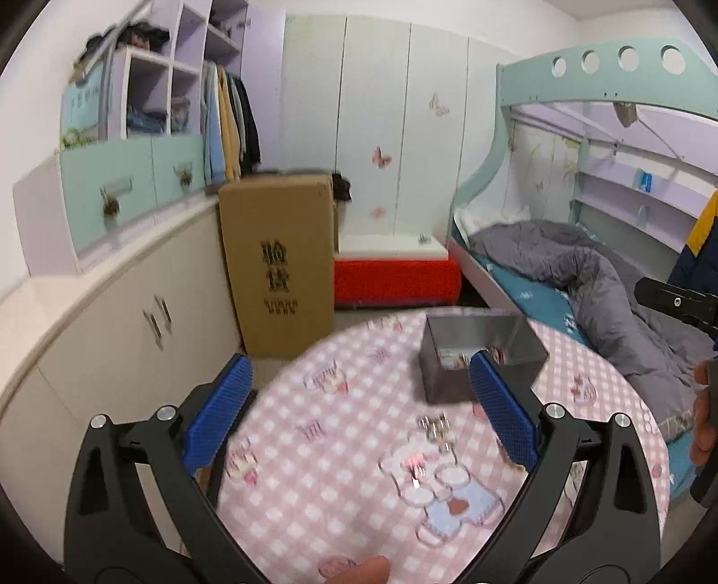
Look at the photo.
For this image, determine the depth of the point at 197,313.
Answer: About 0.83 meters.
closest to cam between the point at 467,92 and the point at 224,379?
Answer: It looks like the point at 224,379 is nearer.
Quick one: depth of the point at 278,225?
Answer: The camera is 1.00 meters from the point at 278,225.
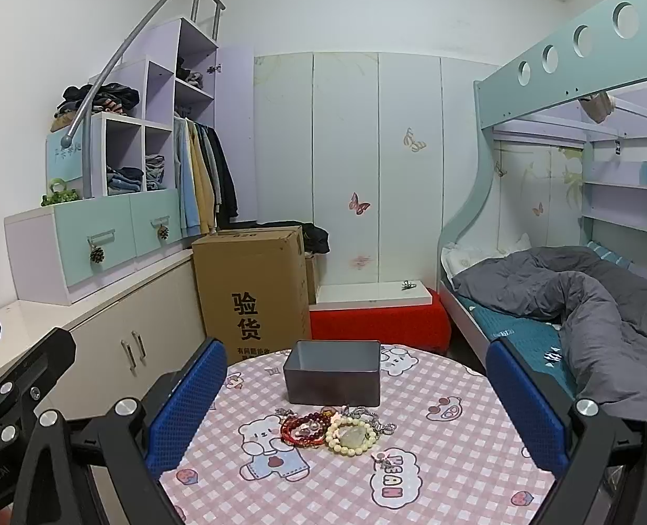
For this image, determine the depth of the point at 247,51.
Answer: About 1.64 meters.
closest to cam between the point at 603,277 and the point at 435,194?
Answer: It looks like the point at 603,277 is nearer.
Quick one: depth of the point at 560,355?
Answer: The camera is 0.90 meters from the point at 560,355.
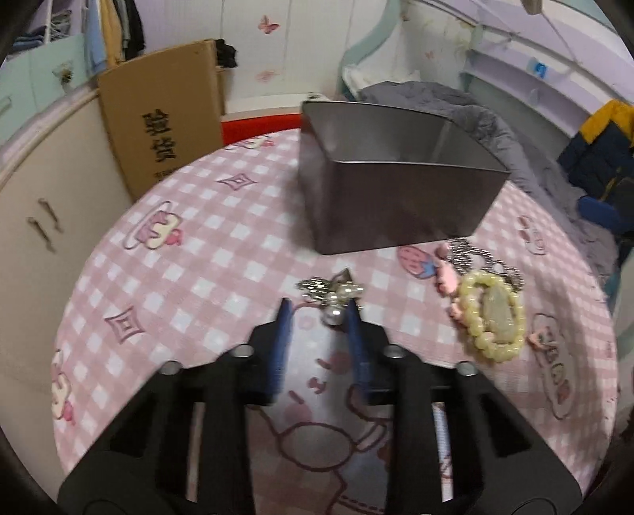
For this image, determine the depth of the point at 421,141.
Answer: About 0.21 meters.
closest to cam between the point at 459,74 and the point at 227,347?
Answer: It looks like the point at 227,347 is nearer.
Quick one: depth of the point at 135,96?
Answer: The camera is 0.55 meters from the point at 135,96.
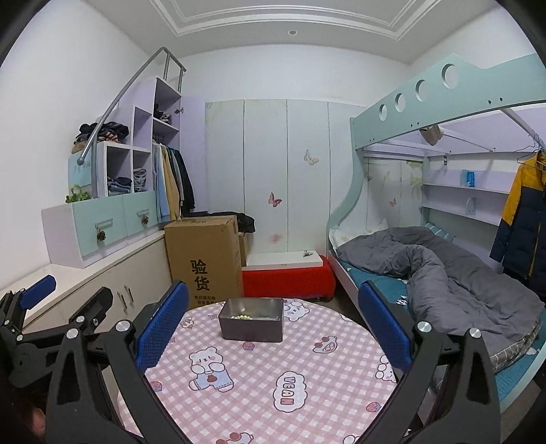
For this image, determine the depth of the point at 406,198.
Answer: About 1.90 meters.
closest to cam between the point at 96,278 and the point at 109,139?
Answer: It looks like the point at 96,278 is nearer.
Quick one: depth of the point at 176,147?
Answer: The camera is 1.71 meters from the point at 176,147.
